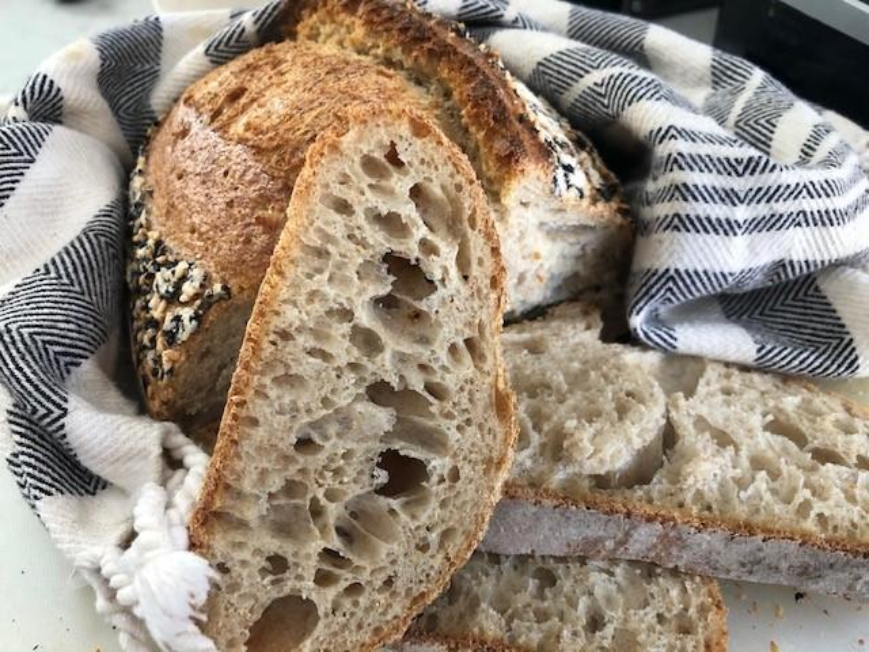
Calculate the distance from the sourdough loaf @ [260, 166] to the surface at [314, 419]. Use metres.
0.127 m
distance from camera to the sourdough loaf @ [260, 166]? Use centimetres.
57.1 cm
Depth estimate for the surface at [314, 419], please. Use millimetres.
490 mm
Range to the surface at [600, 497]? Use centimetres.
56.1 cm
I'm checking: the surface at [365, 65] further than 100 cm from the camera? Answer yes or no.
no
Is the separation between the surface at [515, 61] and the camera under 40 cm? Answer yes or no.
no
